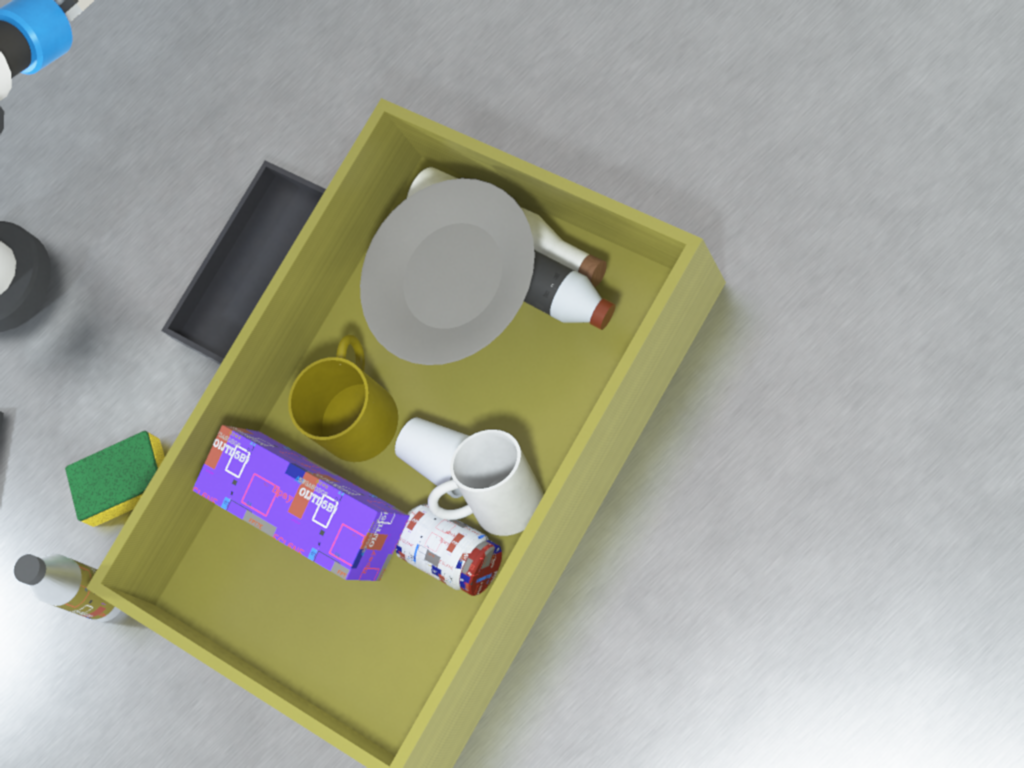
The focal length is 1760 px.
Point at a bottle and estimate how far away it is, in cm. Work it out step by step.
Pixel: (566, 294)
Opposite edges: (532, 277), (610, 318)
Span in pixels = sqrt((610 - 532)^2 + (318 - 277)^2) = 88 px
Real span ≈ 9.0 cm
Depth = focal length * real span / span in pixels = 1760 * 9.0 / 88 = 180.0 cm
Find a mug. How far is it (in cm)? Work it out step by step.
Pixel: (339, 404)
Opposite edges: (311, 364), (382, 451)
Span in pixels = sqrt((382 - 311)^2 + (451 - 364)^2) = 112 px
Real span ≈ 11.9 cm
Depth = focal length * real span / span in pixels = 1760 * 11.9 / 112 = 187.0 cm
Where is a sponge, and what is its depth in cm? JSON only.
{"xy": [114, 478], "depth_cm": 194.2}
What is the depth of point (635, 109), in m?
1.925
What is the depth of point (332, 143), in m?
2.031
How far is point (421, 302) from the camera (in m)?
1.830
